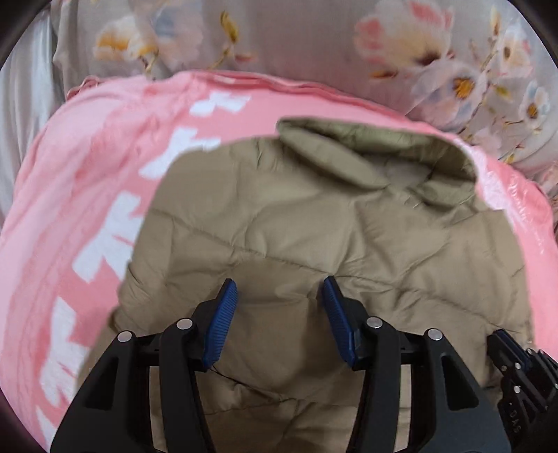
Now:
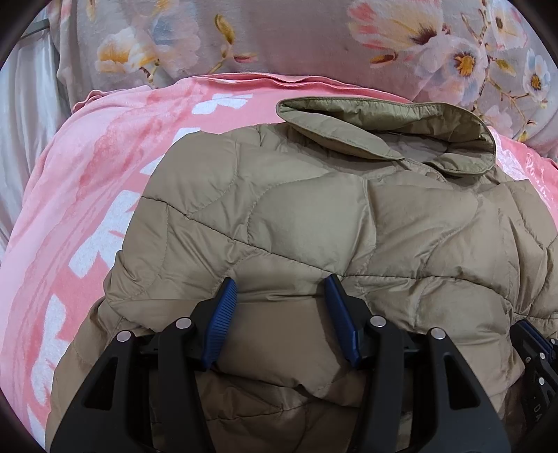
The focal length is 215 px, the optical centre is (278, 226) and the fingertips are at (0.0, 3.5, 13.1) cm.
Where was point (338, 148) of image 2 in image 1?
[330, 172]
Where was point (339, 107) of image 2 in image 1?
[335, 130]
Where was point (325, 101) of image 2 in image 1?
[323, 123]
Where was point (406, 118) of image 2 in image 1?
[396, 145]
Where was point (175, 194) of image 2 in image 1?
[179, 208]
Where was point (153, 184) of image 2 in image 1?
[159, 199]
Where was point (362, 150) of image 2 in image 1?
[352, 179]
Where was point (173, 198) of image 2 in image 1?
[177, 211]
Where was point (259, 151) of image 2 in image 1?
[258, 170]
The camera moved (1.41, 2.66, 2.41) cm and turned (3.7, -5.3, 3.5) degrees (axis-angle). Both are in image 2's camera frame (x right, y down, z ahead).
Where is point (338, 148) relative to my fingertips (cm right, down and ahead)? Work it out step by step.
In image 1: (330, 172)
Lens distortion: too large to triangulate
Depth by eye ≈ 17.8 cm
Right of the camera ≈ 5.4 cm
Down from the camera ≈ -7.0 cm
Offset = (right, down, depth) - fingertips = (5.4, -7.0, 17.8) - (0.0, 3.5, 13.1) = (5.4, -10.5, 4.7) cm
Between the fingers? no
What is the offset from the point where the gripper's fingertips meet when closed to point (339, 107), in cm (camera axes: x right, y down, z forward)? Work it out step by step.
In image 1: (335, 130)
Lens distortion: too large to triangulate
Depth by eye ≈ 19.4 cm
Right of the camera ≈ 6.4 cm
Down from the camera ≈ -12.5 cm
Offset = (right, down, depth) - fingertips = (6.4, -12.5, 19.4) - (0.0, 3.5, 13.1) = (6.4, -16.0, 6.3) cm
Between the fingers? no
